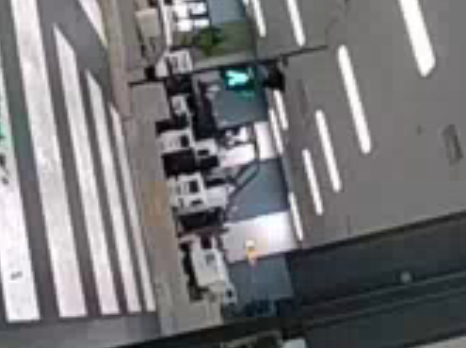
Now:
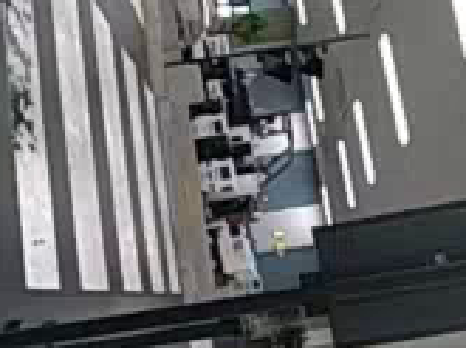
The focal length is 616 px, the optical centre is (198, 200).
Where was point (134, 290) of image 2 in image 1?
[111, 312]
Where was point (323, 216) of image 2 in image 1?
[291, 222]
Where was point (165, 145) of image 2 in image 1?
[133, 164]
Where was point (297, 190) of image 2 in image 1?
[266, 199]
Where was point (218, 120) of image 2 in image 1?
[185, 134]
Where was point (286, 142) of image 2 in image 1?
[252, 152]
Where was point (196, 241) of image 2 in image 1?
[169, 256]
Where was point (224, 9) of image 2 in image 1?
[184, 23]
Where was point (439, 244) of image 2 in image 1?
[403, 264]
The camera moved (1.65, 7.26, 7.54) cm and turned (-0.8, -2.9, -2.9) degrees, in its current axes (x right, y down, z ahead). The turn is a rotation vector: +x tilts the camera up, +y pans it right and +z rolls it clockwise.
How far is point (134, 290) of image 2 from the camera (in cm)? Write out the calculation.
Same point in image 1: (111, 312)
Lens distortion: small
Corrected for the turn = (111, 312) rotated by (0.8, 2.9, 2.9) degrees = (137, 299)
Shift in y = 299 − 290 = 9 px, too small to triangulate
Depth by eye ≈ 452.4 cm
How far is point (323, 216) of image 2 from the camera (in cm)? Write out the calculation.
Same point in image 1: (291, 222)
Lens distortion: small
Corrected for the turn = (291, 222) rotated by (0.8, 2.9, 2.9) degrees = (322, 219)
Shift in y = 219 − 216 = 3 px, too small to triangulate
Depth by eye ≈ 784.7 cm
